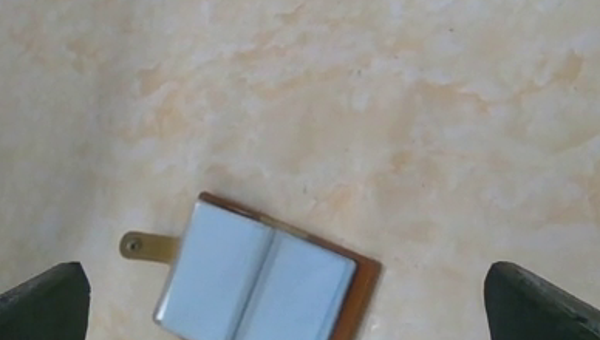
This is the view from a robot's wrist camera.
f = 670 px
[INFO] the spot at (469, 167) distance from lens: 16 inches
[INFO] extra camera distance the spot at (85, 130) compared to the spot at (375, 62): 7 inches
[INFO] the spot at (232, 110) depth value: 20 inches
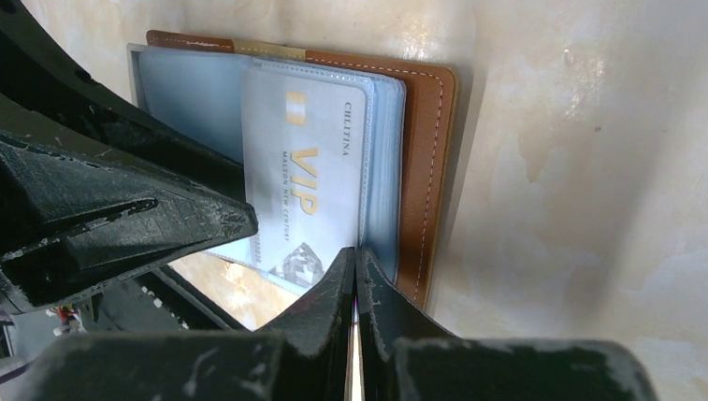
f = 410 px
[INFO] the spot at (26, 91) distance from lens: 6 inches
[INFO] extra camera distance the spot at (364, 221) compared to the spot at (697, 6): 2 inches
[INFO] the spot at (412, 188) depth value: 5 inches
